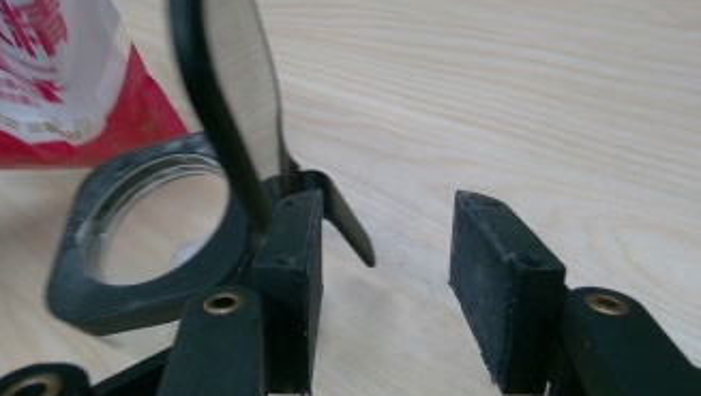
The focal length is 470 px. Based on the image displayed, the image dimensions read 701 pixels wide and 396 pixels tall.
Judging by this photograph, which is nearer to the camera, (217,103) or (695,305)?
(217,103)

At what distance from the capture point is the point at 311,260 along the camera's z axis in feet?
0.249

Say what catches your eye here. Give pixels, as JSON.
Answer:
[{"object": "lid", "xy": [226, 61]}]

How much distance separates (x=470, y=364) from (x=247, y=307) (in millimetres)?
149

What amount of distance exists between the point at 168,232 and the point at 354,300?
123 millimetres

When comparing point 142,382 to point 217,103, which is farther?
point 217,103

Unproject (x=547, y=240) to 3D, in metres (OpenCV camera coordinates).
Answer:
(0.090, 0.020, 0.214)

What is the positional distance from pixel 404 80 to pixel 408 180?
83mm

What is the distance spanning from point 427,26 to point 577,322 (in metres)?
0.296

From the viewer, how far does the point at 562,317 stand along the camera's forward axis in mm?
75

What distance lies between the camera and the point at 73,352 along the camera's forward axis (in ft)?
0.771

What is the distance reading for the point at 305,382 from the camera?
72 millimetres

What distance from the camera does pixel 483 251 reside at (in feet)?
0.293

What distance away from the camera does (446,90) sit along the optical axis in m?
0.287

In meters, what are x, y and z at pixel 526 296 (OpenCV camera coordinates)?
(0.029, 0.016, 0.077)

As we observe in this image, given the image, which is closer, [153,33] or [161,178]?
[161,178]

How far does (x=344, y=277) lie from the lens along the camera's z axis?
0.742 feet

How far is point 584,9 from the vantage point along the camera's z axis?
30.3cm
